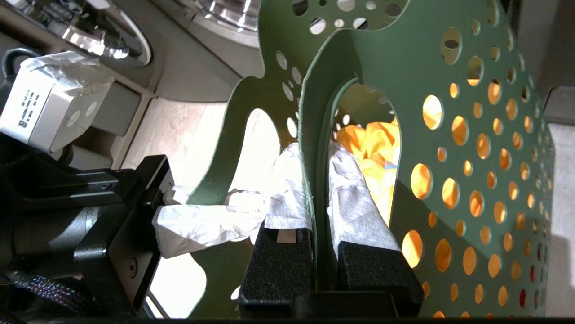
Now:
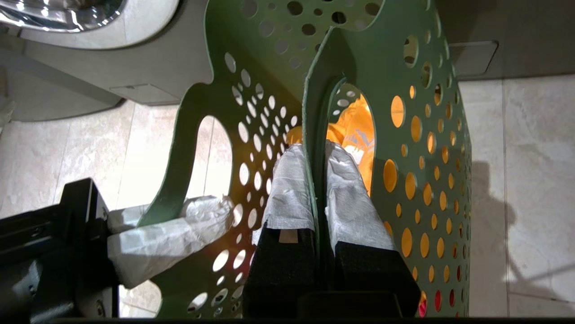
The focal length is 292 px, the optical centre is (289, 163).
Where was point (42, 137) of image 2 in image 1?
[179, 114]
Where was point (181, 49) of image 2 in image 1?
hidden
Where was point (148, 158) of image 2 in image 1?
[267, 149]
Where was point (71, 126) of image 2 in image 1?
[205, 109]
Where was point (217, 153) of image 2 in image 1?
hidden
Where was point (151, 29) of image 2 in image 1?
hidden
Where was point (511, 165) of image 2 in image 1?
out of view
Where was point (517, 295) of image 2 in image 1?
out of view
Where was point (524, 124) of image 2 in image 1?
out of view
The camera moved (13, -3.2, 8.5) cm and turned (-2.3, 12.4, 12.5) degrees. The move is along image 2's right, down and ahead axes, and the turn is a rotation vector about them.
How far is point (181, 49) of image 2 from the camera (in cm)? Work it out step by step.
Match in image 1: hidden, so can't triangulate
Estimated depth ≈ 50.0 cm
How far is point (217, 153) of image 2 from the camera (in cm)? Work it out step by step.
Match in image 1: hidden, so can't triangulate
Estimated depth ≈ 78.0 cm
